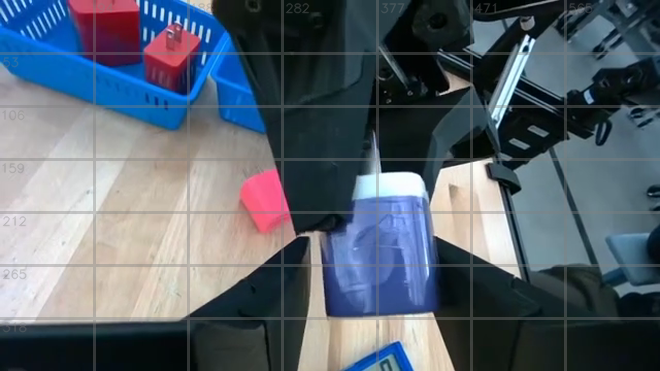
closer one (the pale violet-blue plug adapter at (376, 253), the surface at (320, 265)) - the pale violet-blue plug adapter at (376, 253)
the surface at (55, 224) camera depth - 0.222 meters
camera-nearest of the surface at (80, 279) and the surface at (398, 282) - the surface at (398, 282)
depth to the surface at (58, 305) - 0.202 meters
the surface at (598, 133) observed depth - 0.652 meters
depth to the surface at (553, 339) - 0.051 meters
